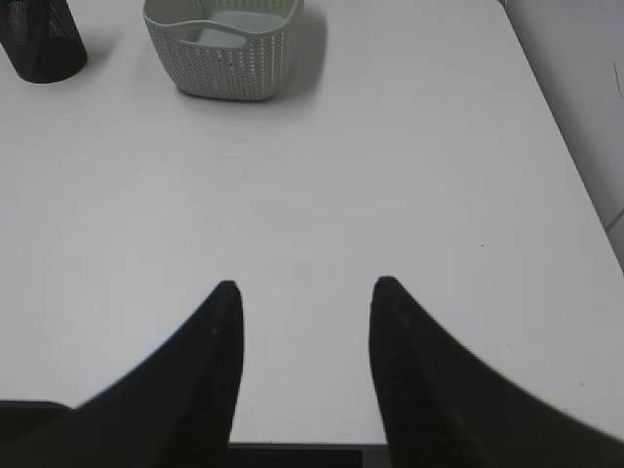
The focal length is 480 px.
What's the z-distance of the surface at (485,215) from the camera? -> The surface at (485,215) sits 428 mm from the camera.
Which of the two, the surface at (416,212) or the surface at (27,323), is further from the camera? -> For the surface at (416,212) versus the surface at (27,323), the deeper object is the surface at (416,212).
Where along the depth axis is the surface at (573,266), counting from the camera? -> As far as I can tell, the surface at (573,266) is 398 mm from the camera.
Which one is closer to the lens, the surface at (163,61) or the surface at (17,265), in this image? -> Checking the surface at (163,61) against the surface at (17,265), the one with less depth is the surface at (17,265).
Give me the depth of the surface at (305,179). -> Looking through the camera, the surface at (305,179) is about 448 mm away.
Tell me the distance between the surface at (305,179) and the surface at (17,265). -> The surface at (17,265) lies at a distance from the surface at (305,179) of about 249 mm.
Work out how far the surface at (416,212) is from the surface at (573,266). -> As the crow flies, the surface at (416,212) to the surface at (573,266) is 134 mm.
